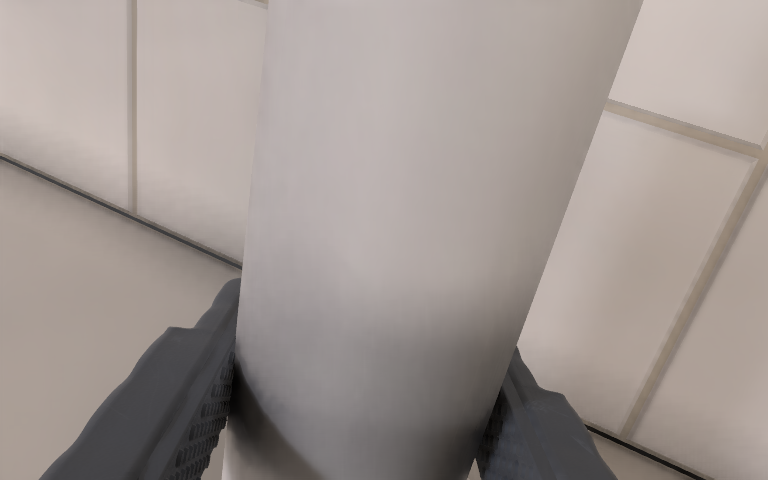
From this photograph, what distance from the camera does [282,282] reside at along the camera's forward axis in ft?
0.409

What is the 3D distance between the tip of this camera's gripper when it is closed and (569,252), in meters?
0.137

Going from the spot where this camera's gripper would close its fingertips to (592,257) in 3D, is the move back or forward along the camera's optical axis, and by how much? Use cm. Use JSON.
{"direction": "forward", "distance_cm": 9.6}

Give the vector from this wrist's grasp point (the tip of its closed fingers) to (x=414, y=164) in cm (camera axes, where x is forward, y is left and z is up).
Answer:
(-10.4, -1.1, 4.1)

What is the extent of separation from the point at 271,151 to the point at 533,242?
49 mm

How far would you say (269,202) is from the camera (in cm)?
12.3

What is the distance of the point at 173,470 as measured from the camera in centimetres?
11.1

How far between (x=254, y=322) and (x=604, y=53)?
82 millimetres

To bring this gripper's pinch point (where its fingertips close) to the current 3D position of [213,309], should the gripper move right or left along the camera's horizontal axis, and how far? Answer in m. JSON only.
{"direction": "left", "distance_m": 0.037}

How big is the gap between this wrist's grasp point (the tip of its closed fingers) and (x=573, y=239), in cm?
13.6

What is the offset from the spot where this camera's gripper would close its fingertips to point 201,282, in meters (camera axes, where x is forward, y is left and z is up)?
(0.176, 0.097, 0.006)

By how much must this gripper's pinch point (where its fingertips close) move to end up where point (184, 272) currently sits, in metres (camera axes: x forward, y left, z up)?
(0.181, 0.108, 0.011)

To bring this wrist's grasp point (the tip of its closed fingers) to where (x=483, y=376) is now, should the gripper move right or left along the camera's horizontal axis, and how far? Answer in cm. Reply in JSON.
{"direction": "right", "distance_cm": 2.6}

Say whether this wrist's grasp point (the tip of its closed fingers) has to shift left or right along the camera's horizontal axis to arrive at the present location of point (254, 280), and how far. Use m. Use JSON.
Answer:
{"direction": "left", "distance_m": 0.019}

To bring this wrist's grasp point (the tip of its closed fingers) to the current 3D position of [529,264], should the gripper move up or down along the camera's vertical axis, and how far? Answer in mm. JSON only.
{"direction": "up", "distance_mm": 25}

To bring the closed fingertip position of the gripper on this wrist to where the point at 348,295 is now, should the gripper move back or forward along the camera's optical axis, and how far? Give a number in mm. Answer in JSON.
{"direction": "back", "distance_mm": 90}

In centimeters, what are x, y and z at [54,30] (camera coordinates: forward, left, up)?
(39.3, 19.1, 12.1)

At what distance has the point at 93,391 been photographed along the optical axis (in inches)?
11.81

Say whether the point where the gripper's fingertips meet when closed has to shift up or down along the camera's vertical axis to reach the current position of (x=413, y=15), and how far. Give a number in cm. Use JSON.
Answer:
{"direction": "up", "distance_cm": 6.0}

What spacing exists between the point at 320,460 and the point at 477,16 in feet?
0.299
